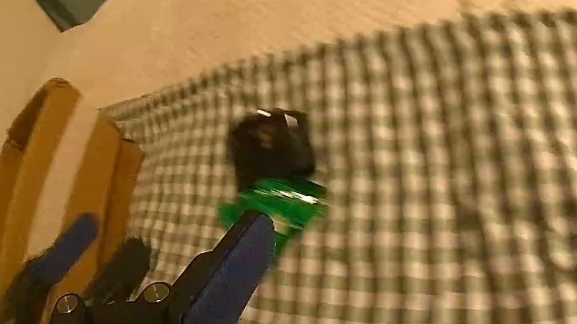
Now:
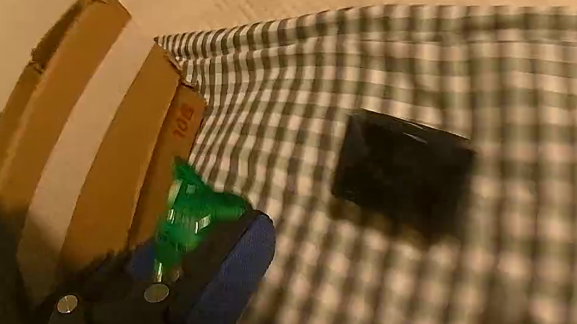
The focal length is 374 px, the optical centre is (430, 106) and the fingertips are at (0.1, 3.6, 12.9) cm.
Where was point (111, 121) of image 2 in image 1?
[74, 178]
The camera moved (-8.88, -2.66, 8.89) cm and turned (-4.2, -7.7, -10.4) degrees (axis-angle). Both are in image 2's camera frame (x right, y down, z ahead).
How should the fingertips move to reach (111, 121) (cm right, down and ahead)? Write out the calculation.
In image 1: (74, 178)
Lens distortion: too large to triangulate
Depth by eye: about 18.2 cm
Right of the camera: about -21.4 cm
Down from the camera: about 1.0 cm
From the fingertips = (right, down, depth) - fingertips = (-21.4, 1.0, 18.2) - (0.1, 3.6, 12.9) = (-21.5, -2.6, 5.3) cm
Between the fingers? no
